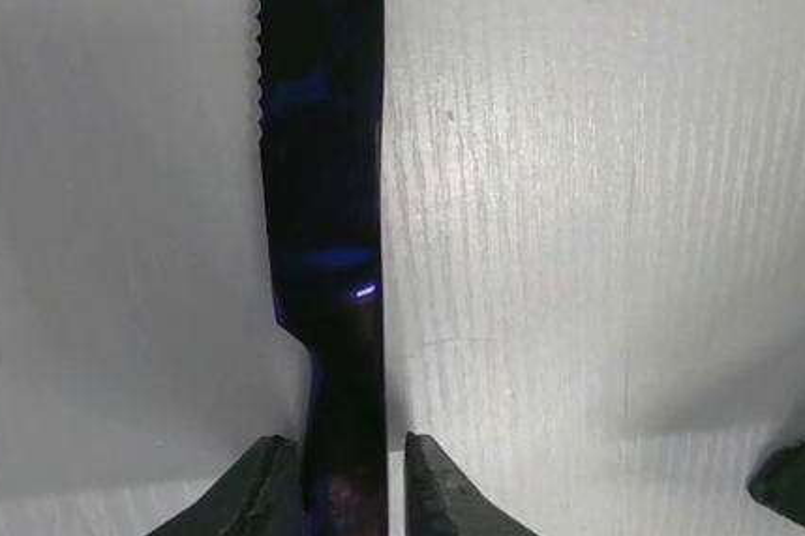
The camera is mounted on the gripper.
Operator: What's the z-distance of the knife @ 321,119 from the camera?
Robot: Approx. 129 millimeters.
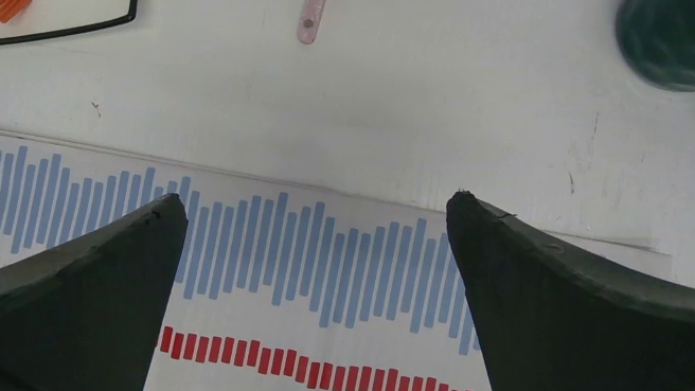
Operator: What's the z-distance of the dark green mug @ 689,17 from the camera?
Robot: Approx. 233 millimeters.
